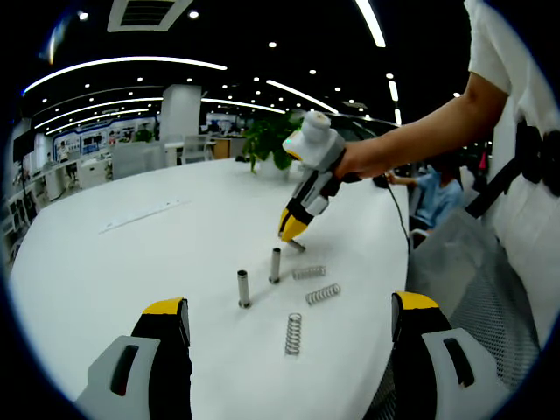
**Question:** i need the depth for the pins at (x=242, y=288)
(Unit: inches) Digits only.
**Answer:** 7.9

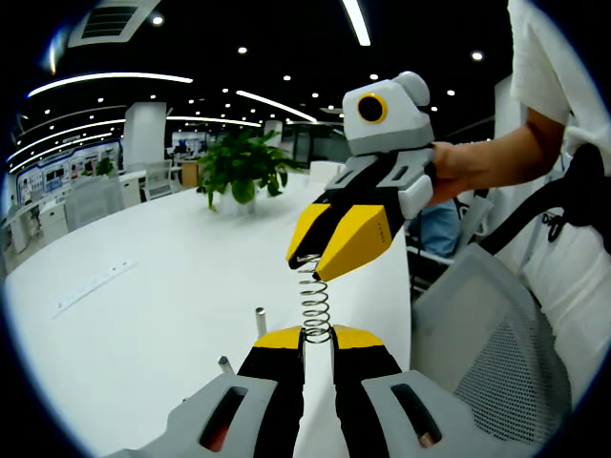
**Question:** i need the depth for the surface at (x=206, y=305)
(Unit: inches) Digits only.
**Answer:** 11.3

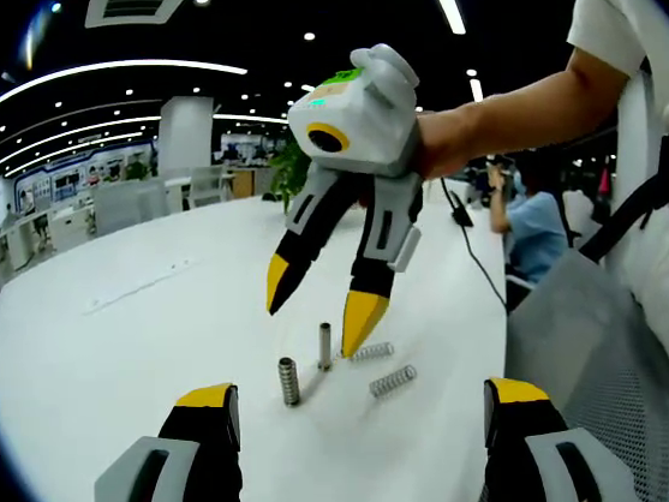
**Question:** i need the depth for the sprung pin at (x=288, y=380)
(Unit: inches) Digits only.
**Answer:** 7.6

